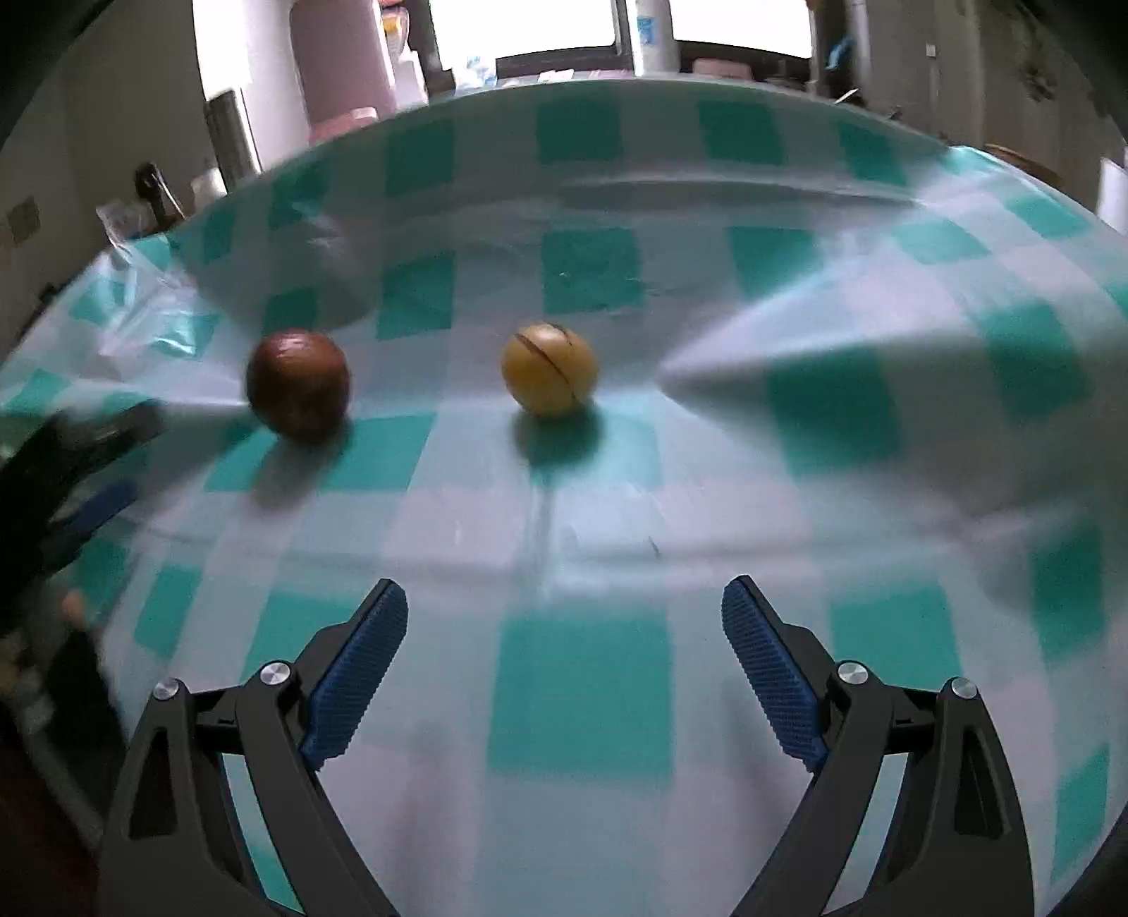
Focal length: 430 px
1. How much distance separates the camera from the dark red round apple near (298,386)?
7.1 inches
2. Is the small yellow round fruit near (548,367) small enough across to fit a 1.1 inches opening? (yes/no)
No
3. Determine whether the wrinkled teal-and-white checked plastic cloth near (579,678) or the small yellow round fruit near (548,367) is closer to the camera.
The wrinkled teal-and-white checked plastic cloth
